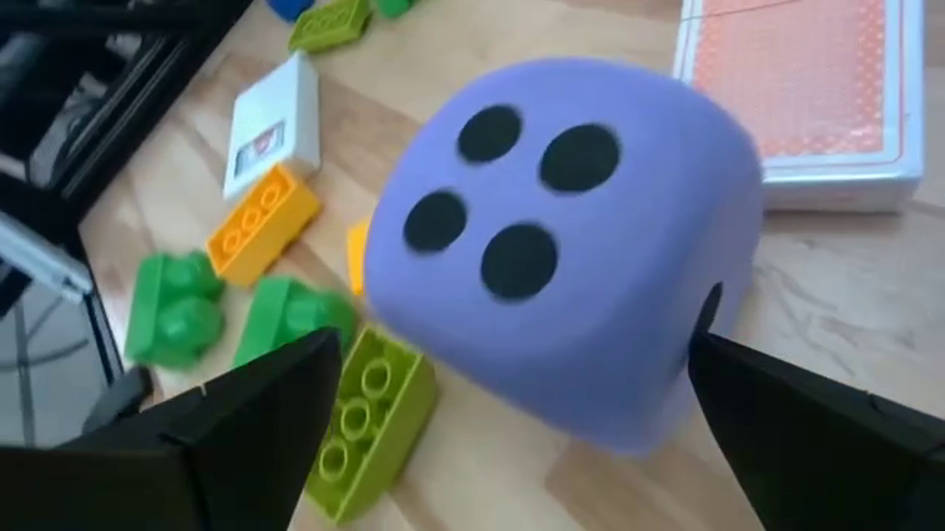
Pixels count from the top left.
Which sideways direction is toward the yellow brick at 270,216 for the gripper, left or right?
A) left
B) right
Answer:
A)
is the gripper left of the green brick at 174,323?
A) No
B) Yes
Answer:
A)
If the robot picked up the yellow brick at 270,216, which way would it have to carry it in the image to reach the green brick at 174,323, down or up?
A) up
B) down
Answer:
B)
